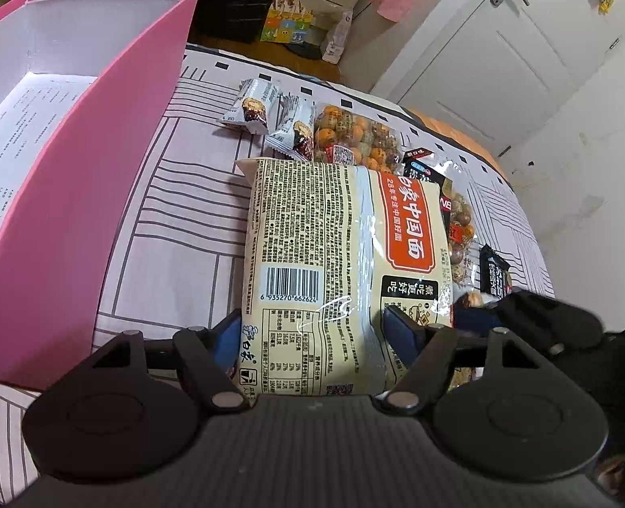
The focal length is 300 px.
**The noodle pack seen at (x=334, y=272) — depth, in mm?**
147 mm

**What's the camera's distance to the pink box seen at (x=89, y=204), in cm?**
10.6 cm

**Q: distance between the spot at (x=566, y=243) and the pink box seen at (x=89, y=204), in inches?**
68.6 in

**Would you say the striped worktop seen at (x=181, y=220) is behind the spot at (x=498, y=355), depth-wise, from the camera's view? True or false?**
true

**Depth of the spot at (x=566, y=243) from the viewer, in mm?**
1128 mm

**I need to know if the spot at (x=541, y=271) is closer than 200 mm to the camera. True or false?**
false

